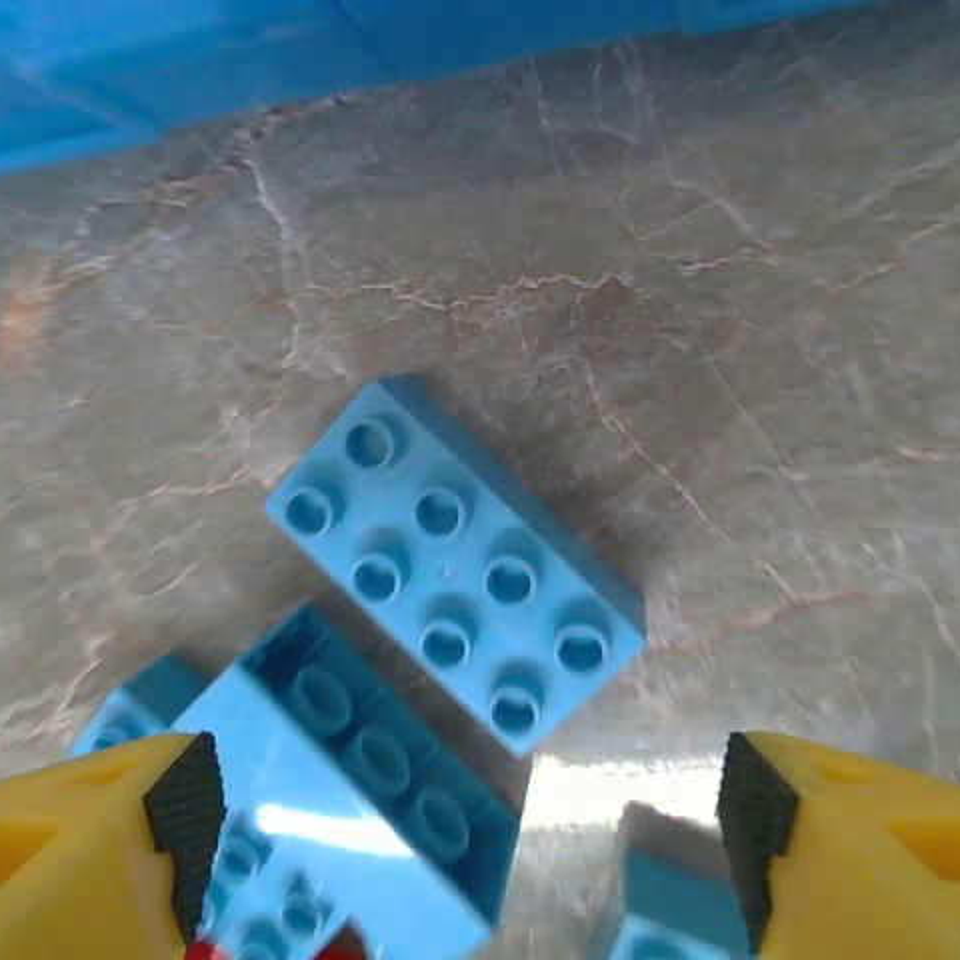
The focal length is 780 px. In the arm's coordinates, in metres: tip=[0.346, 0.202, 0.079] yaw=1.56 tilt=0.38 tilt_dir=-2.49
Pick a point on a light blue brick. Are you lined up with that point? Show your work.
Light blue brick: at (455, 571)
Spot straight below the gripper: (526, 645)
Error right in the picture ≈ -0.012 m
Error up in the picture ≈ 0.012 m
Picture right, in the arm's axes = (cos(yaw), sin(yaw)) = (cos(1.56), sin(1.56)) = (0.011, 1.000)
Picture up, in the arm's axes = (-sin(yaw), cos(yaw)) = (-1.000, 0.011)
Move = error right × picture right + error up × picture up = -0.012 × (0.011, 1.000) + 0.012 × (-1.000, 0.011) = (-0.012, -0.012) m
Goal = tip + move = (0.346, 0.202) + (-0.012, -0.012) = (0.334, 0.190) m
Length of the move = √((-0.012)² + (-0.012)²) = 0.017 m
Lined up (within 0.02 m)? 0.017 < 0.02, so yes
